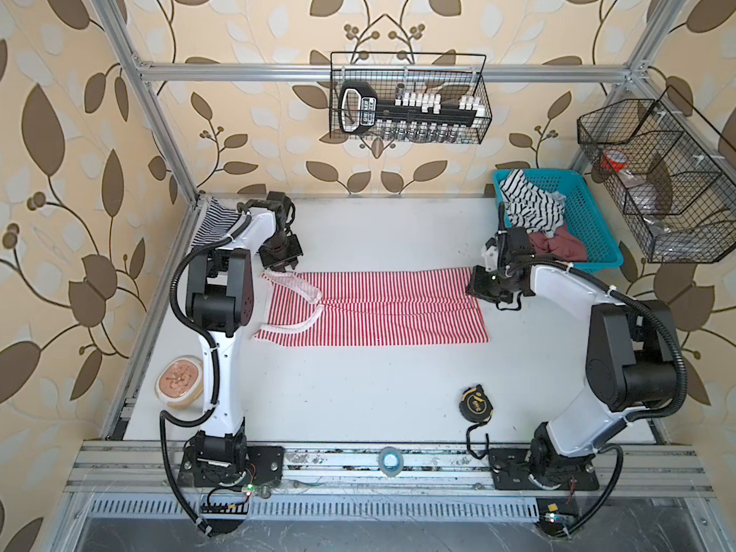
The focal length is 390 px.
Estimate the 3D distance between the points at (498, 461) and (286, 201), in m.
0.71
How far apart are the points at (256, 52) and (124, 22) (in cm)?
28.9
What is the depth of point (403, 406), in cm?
83.5
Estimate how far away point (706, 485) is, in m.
0.75
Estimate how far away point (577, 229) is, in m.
1.10
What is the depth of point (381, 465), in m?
0.76
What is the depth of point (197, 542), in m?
0.68
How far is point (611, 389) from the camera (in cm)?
48.3
